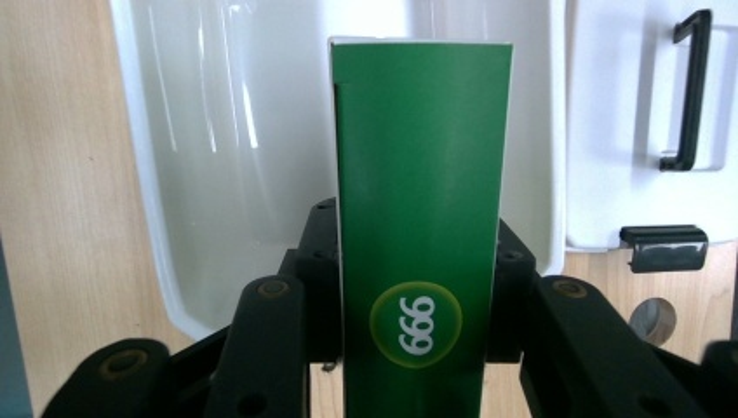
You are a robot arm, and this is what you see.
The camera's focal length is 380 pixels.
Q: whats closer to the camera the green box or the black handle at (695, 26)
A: green box
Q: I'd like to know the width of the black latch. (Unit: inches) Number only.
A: 1.3
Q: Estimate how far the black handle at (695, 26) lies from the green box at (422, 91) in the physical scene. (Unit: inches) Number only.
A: 11.6
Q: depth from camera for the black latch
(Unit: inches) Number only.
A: 11.1
